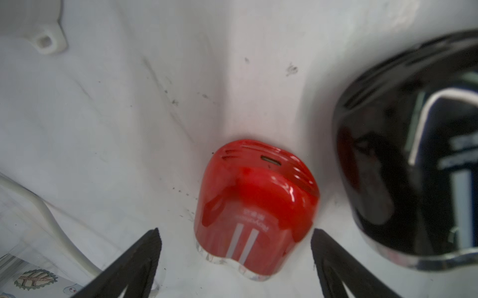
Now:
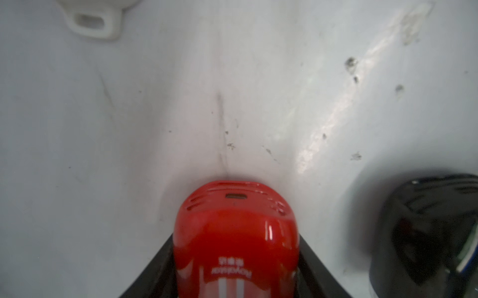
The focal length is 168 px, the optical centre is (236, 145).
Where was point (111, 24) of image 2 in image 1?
[54, 38]
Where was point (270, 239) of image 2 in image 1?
moved
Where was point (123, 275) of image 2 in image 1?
[160, 224]
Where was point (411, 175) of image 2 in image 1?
[371, 66]
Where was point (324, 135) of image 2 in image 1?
[245, 58]
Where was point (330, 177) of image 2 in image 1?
[272, 102]
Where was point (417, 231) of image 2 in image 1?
[357, 130]
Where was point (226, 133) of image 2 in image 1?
[165, 92]
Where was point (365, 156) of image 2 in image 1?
[300, 65]
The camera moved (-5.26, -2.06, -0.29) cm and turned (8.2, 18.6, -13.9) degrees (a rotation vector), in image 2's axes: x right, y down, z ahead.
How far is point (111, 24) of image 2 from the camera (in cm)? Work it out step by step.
In image 1: (54, 38)
Lens distortion: small, but non-square pixels can throw off triangulation
Depth by eye ~ 6.2 cm
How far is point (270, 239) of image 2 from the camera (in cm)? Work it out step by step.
In image 1: it moved, so can't triangulate
Depth by eye ~ 6.2 cm
